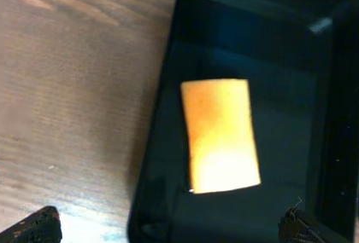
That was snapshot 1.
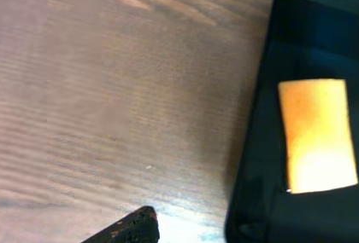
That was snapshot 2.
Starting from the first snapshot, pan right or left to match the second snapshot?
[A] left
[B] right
[A]

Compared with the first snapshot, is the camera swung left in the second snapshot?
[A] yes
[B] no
[A]

